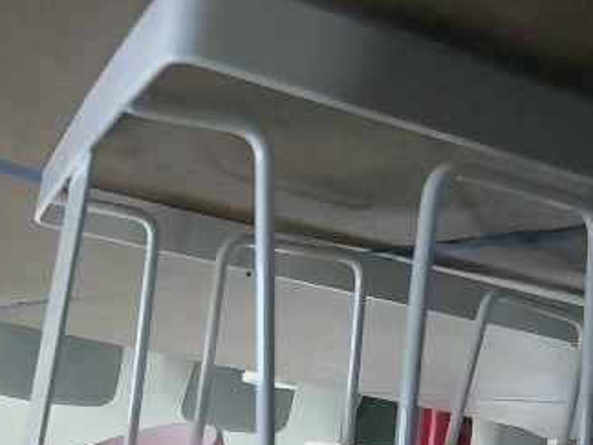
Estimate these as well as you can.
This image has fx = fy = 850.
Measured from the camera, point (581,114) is 150 millimeters away.
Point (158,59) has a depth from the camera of 125 millimeters.
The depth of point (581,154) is 149 millimeters.
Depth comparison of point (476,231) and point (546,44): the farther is point (476,231).
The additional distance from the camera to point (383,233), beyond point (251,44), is 131 millimeters.
